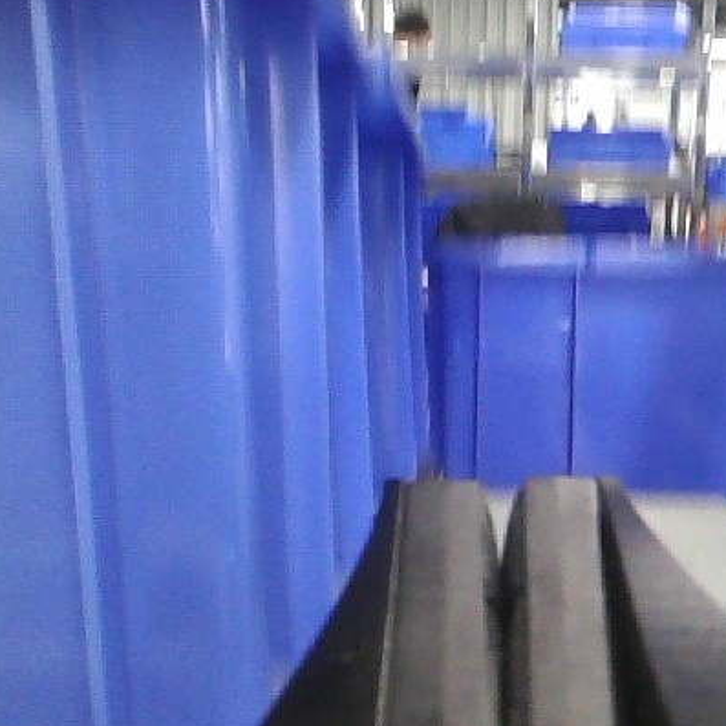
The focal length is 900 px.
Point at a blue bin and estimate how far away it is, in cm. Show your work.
Pixel: (661, 368)
Opposite edges: (657, 488), (675, 249)
Apparent size = √((675 − 657)² + (488 − 249)²) = 240 px
Actual size ≈ 15.7 cm
Depth = focal length × actual size ÷ apparent size = 900 × 15.7 ÷ 240 = 58.9 cm
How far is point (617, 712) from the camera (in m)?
0.074
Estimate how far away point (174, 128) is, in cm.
18.2
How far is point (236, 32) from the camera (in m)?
0.187
